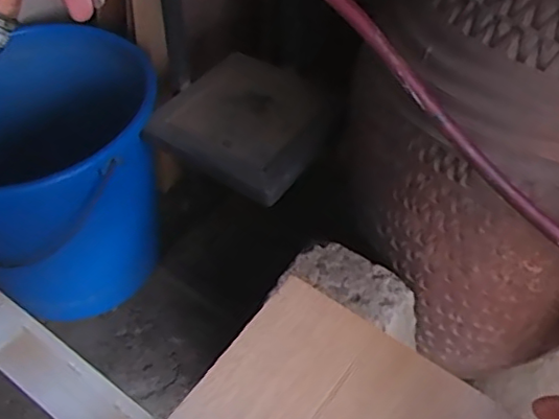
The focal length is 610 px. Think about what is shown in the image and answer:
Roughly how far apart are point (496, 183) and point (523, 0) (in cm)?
15.2

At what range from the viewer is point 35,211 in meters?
0.694

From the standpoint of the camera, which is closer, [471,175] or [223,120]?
[471,175]

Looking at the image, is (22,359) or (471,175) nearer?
(22,359)

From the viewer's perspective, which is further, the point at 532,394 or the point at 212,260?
the point at 212,260

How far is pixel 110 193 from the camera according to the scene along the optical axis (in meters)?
0.753

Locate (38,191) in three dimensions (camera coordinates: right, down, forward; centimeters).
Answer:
(-27.3, -2.0, 67.6)

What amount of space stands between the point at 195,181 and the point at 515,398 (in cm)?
62.1

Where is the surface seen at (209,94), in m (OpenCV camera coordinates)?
(-0.093, -0.152, 0.799)

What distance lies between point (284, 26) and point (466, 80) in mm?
597

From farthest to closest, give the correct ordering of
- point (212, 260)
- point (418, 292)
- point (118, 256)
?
point (212, 260)
point (118, 256)
point (418, 292)

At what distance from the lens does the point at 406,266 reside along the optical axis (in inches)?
26.22

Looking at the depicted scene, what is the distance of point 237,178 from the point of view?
0.699 m

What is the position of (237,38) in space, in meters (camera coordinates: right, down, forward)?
(-0.072, -0.294, 1.039)

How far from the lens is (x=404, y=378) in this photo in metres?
0.379

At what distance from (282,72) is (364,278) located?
0.314 metres

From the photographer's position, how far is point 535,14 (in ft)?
1.609

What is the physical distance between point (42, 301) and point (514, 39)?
27.14 inches

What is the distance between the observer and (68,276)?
825 mm

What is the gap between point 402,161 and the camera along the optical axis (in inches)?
22.85

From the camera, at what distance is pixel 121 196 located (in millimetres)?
790

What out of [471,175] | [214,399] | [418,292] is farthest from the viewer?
[418,292]

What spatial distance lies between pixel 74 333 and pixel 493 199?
0.680 m
